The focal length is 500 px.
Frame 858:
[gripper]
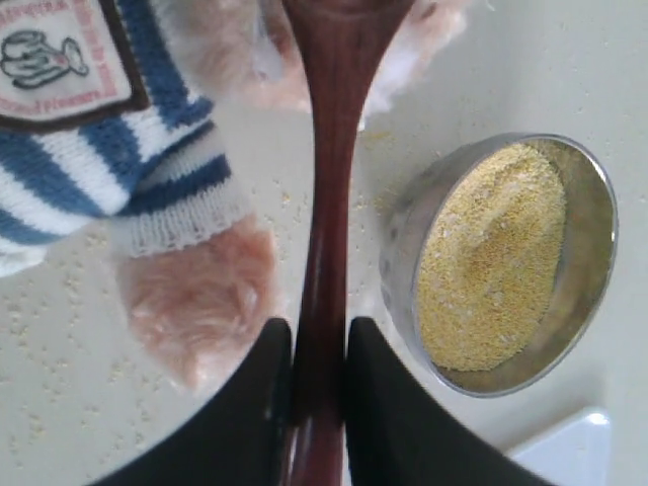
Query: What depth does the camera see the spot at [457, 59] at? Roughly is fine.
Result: 285 mm
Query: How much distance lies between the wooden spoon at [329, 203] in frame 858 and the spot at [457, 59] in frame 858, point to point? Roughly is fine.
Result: 214 mm
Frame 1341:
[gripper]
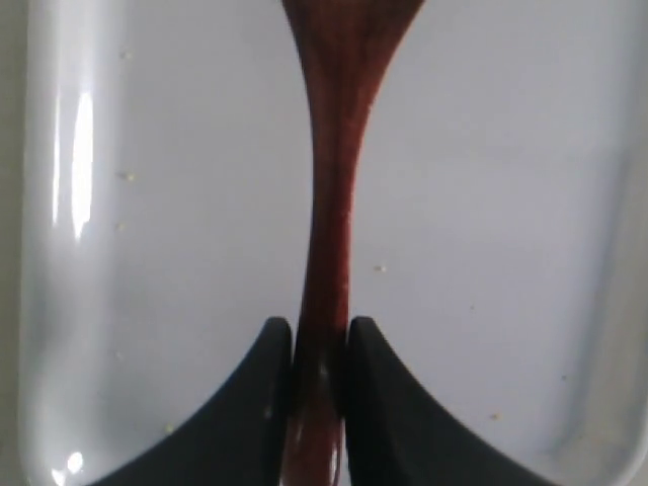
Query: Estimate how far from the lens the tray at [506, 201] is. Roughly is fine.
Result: 158 mm
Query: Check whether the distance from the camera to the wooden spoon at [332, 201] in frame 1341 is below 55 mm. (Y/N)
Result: N
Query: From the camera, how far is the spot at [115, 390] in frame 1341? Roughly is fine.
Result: 143 mm
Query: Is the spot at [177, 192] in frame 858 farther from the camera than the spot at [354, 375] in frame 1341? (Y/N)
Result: Y
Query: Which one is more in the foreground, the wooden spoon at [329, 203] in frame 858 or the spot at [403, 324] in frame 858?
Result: The wooden spoon at [329, 203] in frame 858
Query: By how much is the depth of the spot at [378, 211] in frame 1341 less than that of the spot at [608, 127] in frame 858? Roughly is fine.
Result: 203 mm
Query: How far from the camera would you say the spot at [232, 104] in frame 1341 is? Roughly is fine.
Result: 138 mm
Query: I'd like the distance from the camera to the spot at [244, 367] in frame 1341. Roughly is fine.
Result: 92 mm
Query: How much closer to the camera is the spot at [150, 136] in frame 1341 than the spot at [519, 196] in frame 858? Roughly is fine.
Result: 136 mm
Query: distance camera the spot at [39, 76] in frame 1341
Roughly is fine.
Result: 122 mm
